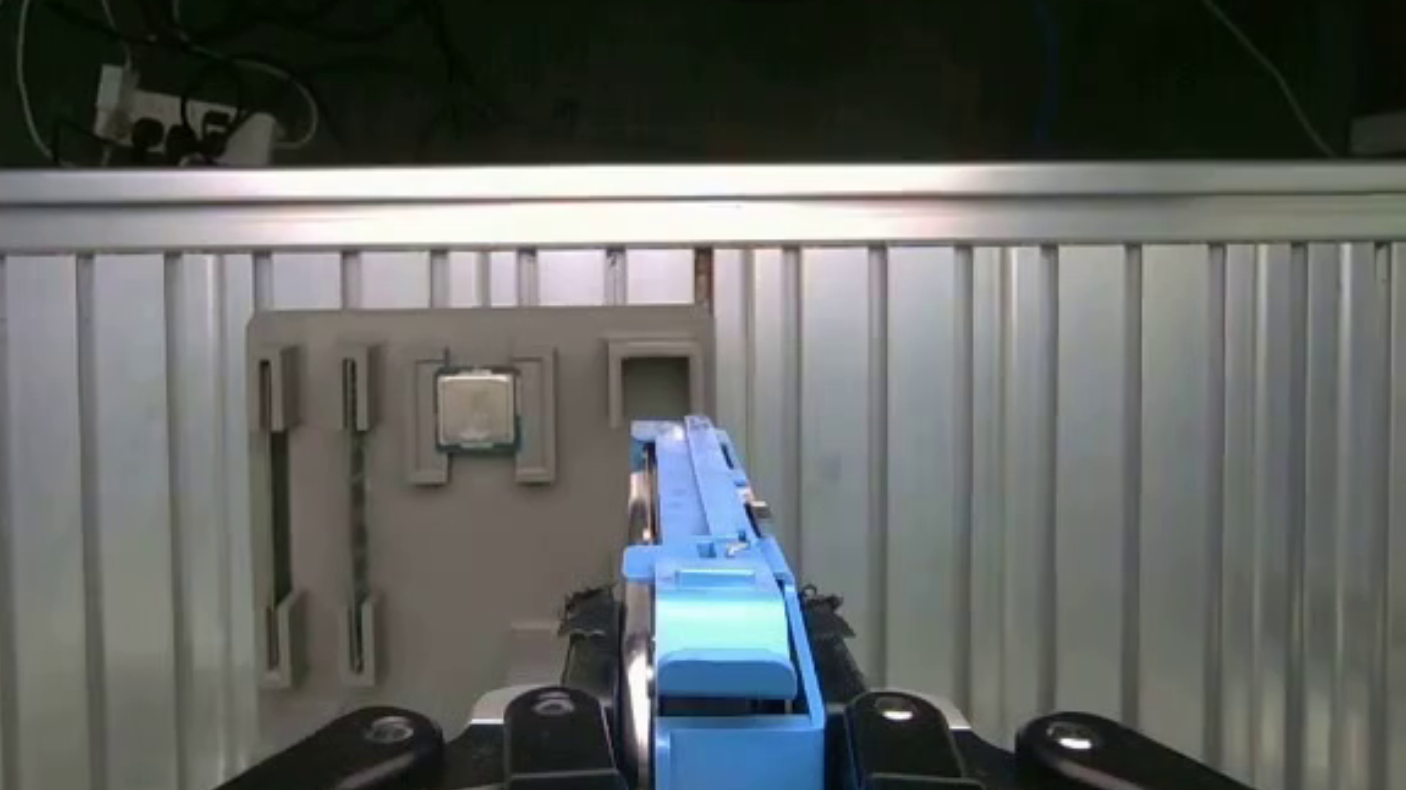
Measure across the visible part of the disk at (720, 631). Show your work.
Physical size ≈ 2.5 cm
Endpoints: (622, 631), (808, 631)
Size in pixels = 808 − 622 = 186 px
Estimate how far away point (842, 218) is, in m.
0.440
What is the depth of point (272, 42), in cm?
125.1
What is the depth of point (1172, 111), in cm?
129.1
